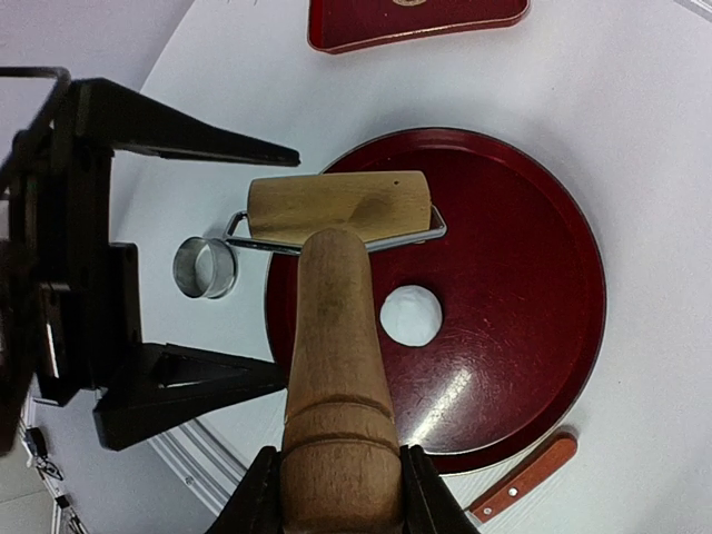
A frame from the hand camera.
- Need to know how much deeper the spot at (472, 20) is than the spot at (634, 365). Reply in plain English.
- How much farther the spot at (472, 20) is than the spot at (634, 365) from the camera: 6.5 centimeters.
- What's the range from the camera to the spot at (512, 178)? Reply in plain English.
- The range from the camera to the spot at (512, 178) is 30.3 centimeters.
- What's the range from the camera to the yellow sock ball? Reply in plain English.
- I can't answer that: there isn't a yellow sock ball in the photo.
